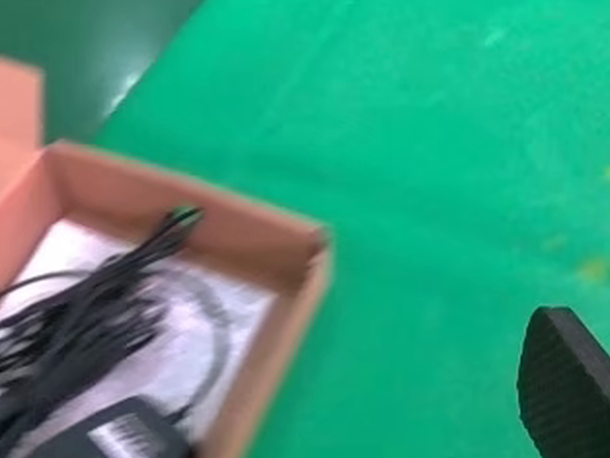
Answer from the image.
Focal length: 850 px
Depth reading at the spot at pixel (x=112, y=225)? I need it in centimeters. 47.6 centimeters.
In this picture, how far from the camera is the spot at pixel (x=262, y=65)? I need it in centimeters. 57.4 centimeters.
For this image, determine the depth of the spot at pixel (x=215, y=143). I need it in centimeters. 53.3 centimeters.
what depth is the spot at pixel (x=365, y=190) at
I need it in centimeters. 51.0 centimeters.
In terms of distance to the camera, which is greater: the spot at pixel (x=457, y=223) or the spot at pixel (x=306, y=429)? The spot at pixel (x=457, y=223).
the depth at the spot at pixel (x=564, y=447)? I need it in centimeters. 14.5 centimeters.
